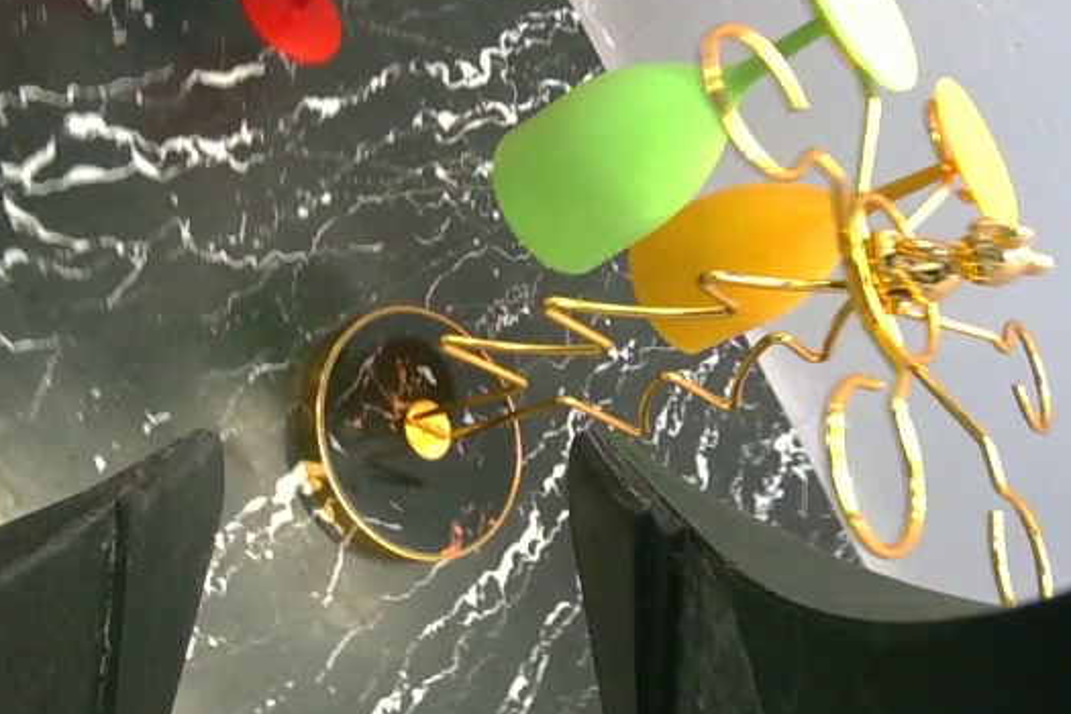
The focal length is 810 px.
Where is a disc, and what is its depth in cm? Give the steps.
Location: (423, 494)
Edges: (357, 321), (462, 556)
Span in the image = sqrt((462 - 357)**2 + (556 - 321)**2) = 257 px
Physical span ~ 15.2 cm
Depth = focal length * physical span / span in the image = 810 * 15.2 / 257 = 47.9 cm
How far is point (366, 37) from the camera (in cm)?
56.9
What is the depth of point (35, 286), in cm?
38.0
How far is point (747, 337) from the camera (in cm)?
81.1
